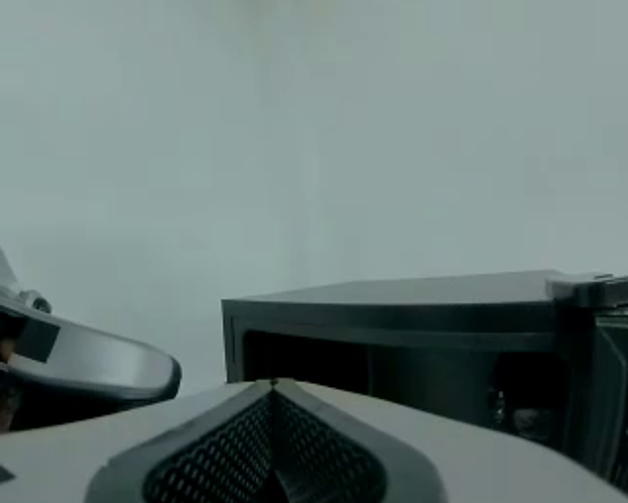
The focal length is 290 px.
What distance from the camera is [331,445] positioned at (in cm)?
7.8

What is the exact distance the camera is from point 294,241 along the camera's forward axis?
2.756 ft

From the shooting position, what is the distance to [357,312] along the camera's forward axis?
9.54 inches

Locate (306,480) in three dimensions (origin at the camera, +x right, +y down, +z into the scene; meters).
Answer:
(-0.001, 0.076, 0.085)

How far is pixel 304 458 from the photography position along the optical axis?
0.087 m

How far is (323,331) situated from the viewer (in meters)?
0.260

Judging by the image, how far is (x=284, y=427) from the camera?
9.5 cm

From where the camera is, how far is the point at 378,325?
0.757ft

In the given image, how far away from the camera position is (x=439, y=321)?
0.204m

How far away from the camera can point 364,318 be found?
0.238 metres

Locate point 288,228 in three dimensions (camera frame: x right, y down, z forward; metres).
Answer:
(-0.071, -0.067, 0.832)
